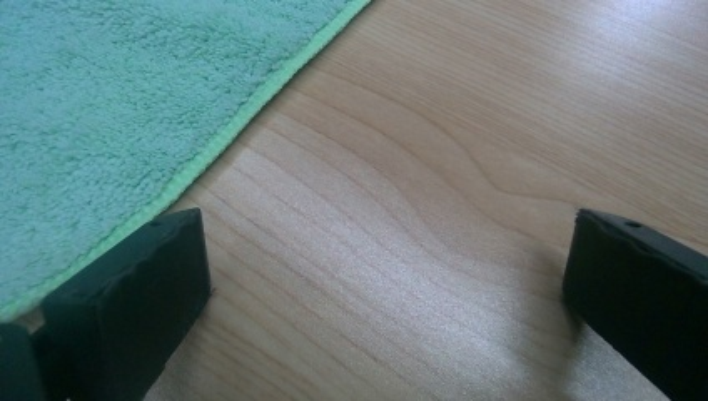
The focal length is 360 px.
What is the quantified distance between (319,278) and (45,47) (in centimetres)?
13.7

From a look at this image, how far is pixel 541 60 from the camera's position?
13.3 cm

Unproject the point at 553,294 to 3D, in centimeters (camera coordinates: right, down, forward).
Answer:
(5.3, 2.5, 9.6)

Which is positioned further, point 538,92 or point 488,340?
point 538,92

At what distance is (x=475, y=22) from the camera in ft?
0.47

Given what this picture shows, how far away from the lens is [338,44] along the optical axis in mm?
136

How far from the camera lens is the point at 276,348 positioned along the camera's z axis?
0.09 metres

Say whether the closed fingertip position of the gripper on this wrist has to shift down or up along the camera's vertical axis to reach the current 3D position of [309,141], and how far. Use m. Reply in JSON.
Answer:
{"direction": "up", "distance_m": 0.025}

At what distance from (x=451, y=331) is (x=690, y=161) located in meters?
0.10

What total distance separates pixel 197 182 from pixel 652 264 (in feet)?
0.37

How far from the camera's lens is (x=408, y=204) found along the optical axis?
0.351ft

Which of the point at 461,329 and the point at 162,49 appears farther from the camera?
the point at 162,49

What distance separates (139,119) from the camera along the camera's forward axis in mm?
121

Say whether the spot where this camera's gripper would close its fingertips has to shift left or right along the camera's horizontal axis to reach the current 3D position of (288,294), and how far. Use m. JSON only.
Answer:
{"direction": "left", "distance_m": 0.026}

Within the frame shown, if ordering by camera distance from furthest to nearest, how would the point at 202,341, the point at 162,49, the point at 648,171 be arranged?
1. the point at 162,49
2. the point at 648,171
3. the point at 202,341

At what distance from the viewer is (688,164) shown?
0.11m

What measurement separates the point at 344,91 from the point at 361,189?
0.04 m

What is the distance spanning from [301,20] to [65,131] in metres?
0.09

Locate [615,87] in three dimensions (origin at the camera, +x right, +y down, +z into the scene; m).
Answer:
(0.092, -0.040, 0.127)

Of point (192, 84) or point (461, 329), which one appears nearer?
point (461, 329)

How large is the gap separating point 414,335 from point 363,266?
0.072 ft

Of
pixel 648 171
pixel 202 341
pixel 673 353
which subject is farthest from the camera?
pixel 648 171

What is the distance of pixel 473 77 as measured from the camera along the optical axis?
0.423 ft

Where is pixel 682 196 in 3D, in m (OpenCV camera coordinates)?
(0.098, -0.001, 0.108)

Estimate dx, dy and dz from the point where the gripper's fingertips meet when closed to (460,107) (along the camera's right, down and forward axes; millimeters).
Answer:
(27, -38, 11)

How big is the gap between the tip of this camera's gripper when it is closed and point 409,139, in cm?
2.8

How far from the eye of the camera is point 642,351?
66mm
